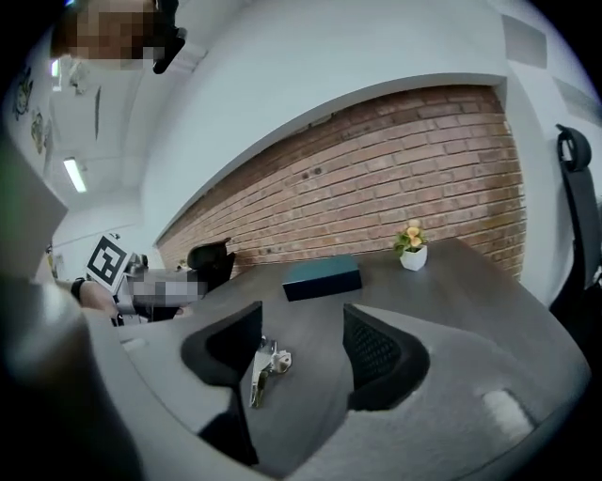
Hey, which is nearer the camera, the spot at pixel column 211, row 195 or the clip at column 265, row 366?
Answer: The clip at column 265, row 366
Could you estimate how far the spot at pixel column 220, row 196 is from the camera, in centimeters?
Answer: 99.3 cm
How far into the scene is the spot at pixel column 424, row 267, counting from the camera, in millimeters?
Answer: 362 mm
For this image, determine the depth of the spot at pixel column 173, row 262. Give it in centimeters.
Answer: 215.4 cm
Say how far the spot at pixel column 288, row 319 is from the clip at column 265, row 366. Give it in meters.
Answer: 0.152 m
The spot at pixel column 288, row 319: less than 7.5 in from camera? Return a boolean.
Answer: False
